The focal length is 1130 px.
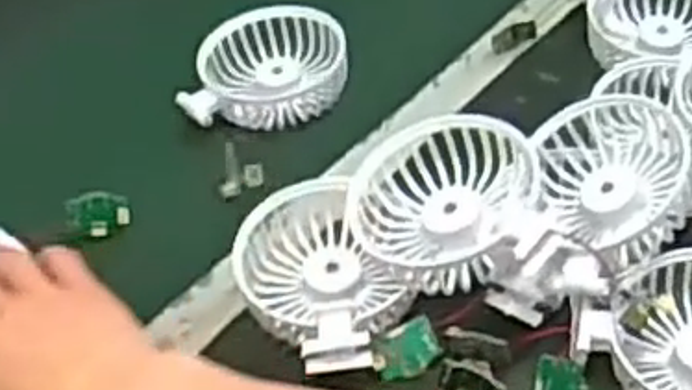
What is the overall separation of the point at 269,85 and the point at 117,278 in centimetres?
15.5

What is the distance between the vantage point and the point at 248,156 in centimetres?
67.9

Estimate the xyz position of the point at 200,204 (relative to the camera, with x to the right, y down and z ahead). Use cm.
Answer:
(-8.1, 0.5, 65.8)

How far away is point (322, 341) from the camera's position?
20.21 inches

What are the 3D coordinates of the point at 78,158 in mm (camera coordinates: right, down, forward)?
(-154, -21, 687)

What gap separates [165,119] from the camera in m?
0.696

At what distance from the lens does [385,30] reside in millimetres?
729

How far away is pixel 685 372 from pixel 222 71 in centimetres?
35.0

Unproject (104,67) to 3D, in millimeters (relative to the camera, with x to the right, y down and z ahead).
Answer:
(-149, -80, 736)

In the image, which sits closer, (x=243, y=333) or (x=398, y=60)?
(x=243, y=333)

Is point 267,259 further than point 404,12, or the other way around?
point 404,12

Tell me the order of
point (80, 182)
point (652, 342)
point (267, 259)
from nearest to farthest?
1. point (652, 342)
2. point (267, 259)
3. point (80, 182)

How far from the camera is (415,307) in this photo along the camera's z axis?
0.541 m

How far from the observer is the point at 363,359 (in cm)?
52.1

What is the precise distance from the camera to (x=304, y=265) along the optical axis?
1.858 feet

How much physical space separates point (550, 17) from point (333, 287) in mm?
238

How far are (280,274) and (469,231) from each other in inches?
4.30

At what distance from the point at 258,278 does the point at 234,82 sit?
0.176m

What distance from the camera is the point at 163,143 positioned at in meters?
0.685

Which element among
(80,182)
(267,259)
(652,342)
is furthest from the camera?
(80,182)

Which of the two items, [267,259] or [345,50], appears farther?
[345,50]

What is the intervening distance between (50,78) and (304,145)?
0.577 feet

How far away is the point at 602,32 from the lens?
0.657 metres
